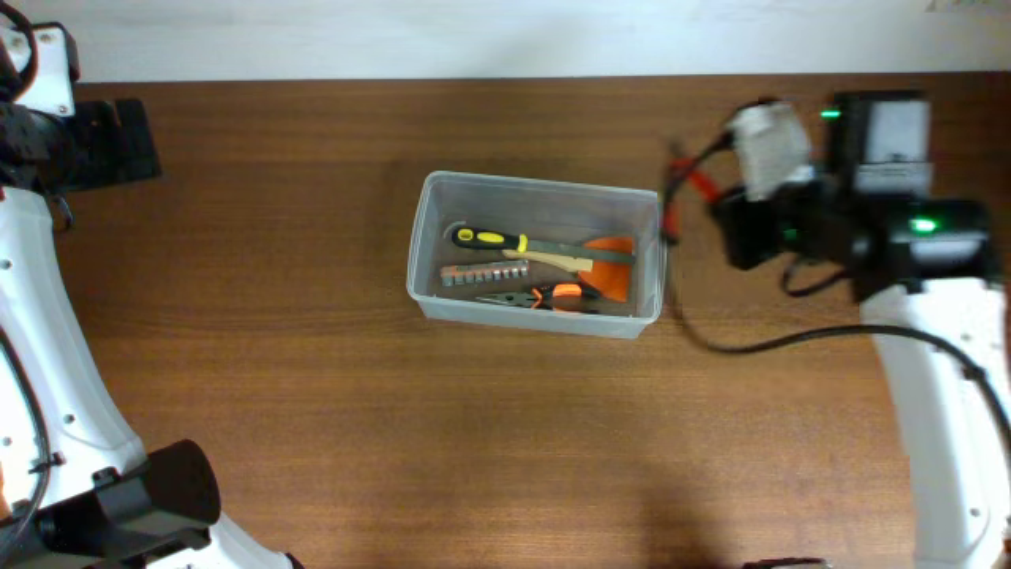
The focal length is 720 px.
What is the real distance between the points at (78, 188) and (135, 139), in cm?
6.0
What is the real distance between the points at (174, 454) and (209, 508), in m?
0.051
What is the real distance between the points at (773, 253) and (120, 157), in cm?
55.2
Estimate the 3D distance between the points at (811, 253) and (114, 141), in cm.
56.6
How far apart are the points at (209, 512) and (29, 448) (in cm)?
12.5
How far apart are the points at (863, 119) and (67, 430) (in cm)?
54.6
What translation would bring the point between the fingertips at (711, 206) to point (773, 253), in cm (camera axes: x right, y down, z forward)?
2.9, 5.1, -8.6
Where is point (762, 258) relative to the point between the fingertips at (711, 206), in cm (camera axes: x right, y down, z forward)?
1.8, 5.5, -8.9
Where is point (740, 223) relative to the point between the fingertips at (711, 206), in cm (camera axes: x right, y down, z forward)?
-0.6, 2.6, -10.5
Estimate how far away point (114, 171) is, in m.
0.583
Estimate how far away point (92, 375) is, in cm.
44.1
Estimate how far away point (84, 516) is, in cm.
46.2
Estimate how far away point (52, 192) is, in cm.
57.6
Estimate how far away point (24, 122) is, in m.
0.448
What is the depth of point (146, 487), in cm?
41.0
